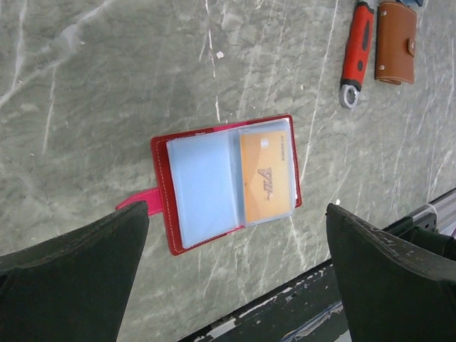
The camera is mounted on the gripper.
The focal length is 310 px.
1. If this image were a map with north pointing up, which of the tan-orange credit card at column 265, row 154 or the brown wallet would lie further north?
the brown wallet
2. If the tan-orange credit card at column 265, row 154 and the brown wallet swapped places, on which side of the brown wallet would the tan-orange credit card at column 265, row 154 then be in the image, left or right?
right
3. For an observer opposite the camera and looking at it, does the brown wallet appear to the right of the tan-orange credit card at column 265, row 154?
no
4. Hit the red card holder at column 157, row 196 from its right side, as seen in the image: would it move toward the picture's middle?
no
